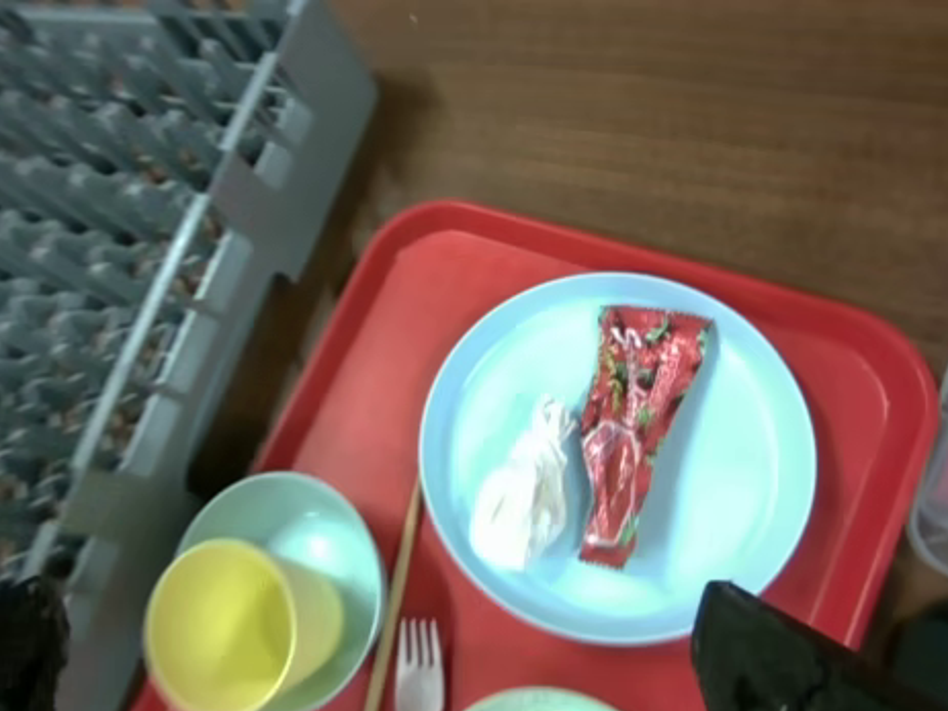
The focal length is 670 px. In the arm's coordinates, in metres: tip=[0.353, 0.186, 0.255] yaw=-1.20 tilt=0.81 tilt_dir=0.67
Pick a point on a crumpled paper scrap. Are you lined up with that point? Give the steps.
Crumpled paper scrap: at (525, 492)
Spot straight below the gripper: (533, 606)
Offset right in the image: about -0.001 m
Offset up in the image: about 0.056 m
Image right, in the arm's axes = (cos(yaw), sin(yaw)) = (cos(-1.20), sin(-1.20)) = (0.362, -0.932)
Image up, in the arm's axes = (-sin(yaw), cos(yaw)) = (0.932, 0.362)
Move = offset right * image right + offset up * image up = -0.001 * (0.362, -0.932) + 0.056 * (0.932, 0.362) = (0.052, 0.021) m
Target = tip + move = (0.353, 0.186) + (0.052, 0.021) = (0.405, 0.207) m
Length of the move = sqrt(0.052^2 + 0.021^2) = 0.056 m
Lined up (within 0.02 m)? 0.056 >= 0.02, so no
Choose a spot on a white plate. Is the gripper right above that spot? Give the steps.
White plate: at (713, 492)
Spot straight below the gripper: (533, 606)
Offset right in the image: about 0.088 m
Offset up in the image: about 0.053 m
Image right, in the arm's axes = (cos(yaw), sin(yaw)) = (cos(-1.20), sin(-1.20)) = (0.362, -0.932)
Image up, in the arm's axes = (-sin(yaw), cos(yaw)) = (0.932, 0.362)
Move = offset right * image right + offset up * image up = 0.088 * (0.362, -0.932) + 0.053 * (0.932, 0.362) = (0.081, -0.063) m
Target = tip + move = (0.353, 0.186) + (0.081, -0.063) = (0.434, 0.123) m
Length of the move = sqrt(0.081^2 + (-0.063)^2) = 0.103 m
Lined up (within 0.02 m)? 0.103 >= 0.02, so no
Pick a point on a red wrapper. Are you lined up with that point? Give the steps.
Red wrapper: at (629, 419)
Spot straight below the gripper: (533, 606)
Offset right in the image: about 0.053 m
Offset up in the image: about 0.090 m
Image right, in the arm's axes = (cos(yaw), sin(yaw)) = (cos(-1.20), sin(-1.20)) = (0.362, -0.932)
Image up, in the arm's axes = (-sin(yaw), cos(yaw)) = (0.932, 0.362)
Move = offset right * image right + offset up * image up = 0.053 * (0.362, -0.932) + 0.090 * (0.932, 0.362) = (0.103, -0.017) m
Target = tip + move = (0.353, 0.186) + (0.103, -0.017) = (0.456, 0.169) m
Length of the move = sqrt(0.103^2 + (-0.017)^2) = 0.104 m
Lined up (within 0.02 m)? 0.104 >= 0.02, so no
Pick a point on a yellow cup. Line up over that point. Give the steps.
Yellow cup: at (222, 628)
Spot straight below the gripper: (533, 606)
Offset right in the image: about -0.143 m
Offset up in the image: about -0.010 m
Image right, in the arm's axes = (cos(yaw), sin(yaw)) = (cos(-1.20), sin(-1.20)) = (0.362, -0.932)
Image up, in the arm's axes = (-sin(yaw), cos(yaw)) = (0.932, 0.362)
Move = offset right * image right + offset up * image up = -0.143 * (0.362, -0.932) + (-0.010) * (0.932, 0.362) = (-0.061, 0.130) m
Target = tip + move = (0.353, 0.186) + (-0.061, 0.130) = (0.292, 0.316) m
Length of the move = sqrt((-0.061)^2 + 0.130^2) = 0.144 m
Lined up to begin with (within 0.02 m)? 0.144 >= 0.02, so no
